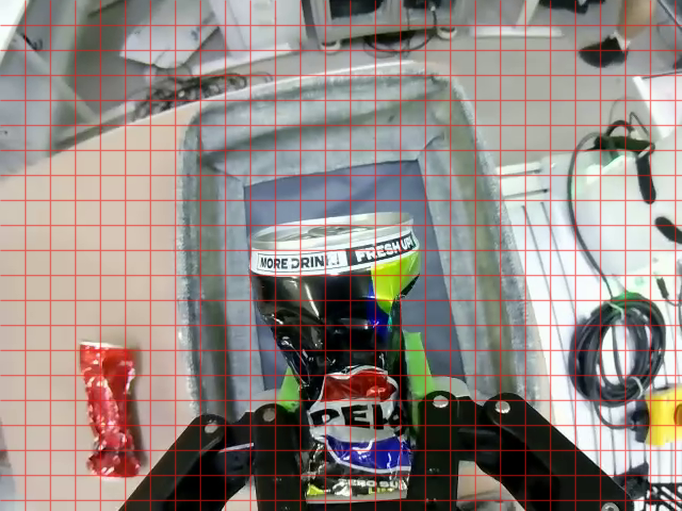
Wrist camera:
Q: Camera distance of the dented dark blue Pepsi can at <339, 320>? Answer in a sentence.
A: The dented dark blue Pepsi can at <339, 320> lies at roughly 10.6 centimetres from the camera.
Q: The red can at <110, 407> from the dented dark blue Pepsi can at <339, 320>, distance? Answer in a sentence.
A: The segment joining the red can at <110, 407> and the dented dark blue Pepsi can at <339, 320> has a length of 27.0 centimetres.
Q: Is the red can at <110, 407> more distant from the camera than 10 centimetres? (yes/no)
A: yes
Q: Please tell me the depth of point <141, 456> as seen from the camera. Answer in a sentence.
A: In camera coordinates, point <141, 456> has a depth of 29.0 centimetres.
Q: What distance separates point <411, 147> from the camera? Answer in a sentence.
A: Point <411, 147> lies at roughly 33.3 centimetres from the camera.
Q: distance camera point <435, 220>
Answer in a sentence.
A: In this image, the depth of point <435, 220> is roughly 32.3 centimetres.
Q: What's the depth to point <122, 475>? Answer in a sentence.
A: Point <122, 475> lies at roughly 25.1 centimetres from the camera.
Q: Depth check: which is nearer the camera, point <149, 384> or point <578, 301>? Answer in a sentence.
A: Comparing point <149, 384> and point <578, 301>, the smaller distance from the camera belongs to point <149, 384>.
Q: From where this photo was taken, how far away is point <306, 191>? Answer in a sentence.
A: In this image, the depth of point <306, 191> is roughly 33.5 centimetres.
